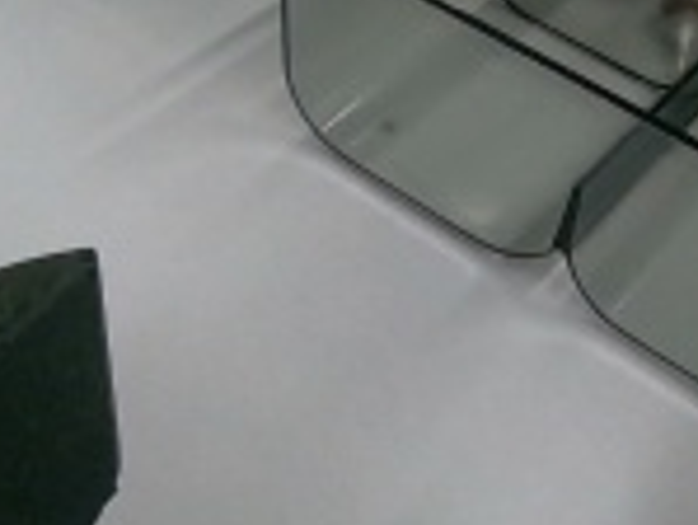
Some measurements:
- Relative to the camera, is the surface at [456, 278] nearer than the surface at [288, 96]? Return a boolean.
- true
- Please estimate how far the surface at [461, 339] lies from the surface at [105, 77]. Round it.
- That's roughly 9 centimetres.
- What depth does the camera see the surface at [105, 77] at? Round it.
- It's roughly 20 centimetres from the lens.
- Which is closer to the camera if you compare the surface at [334, 353] and the surface at [58, 335]?
- Should be the surface at [58, 335].
